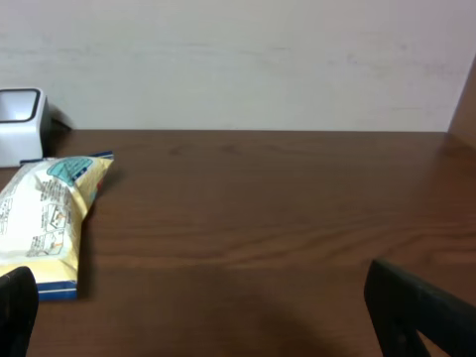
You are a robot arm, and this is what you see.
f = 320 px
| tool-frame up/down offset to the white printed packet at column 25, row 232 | 102 millimeters down |
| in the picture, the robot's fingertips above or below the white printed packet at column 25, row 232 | below |
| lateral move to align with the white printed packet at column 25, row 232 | 162 millimeters left |
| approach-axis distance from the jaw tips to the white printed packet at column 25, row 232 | 181 millimeters |
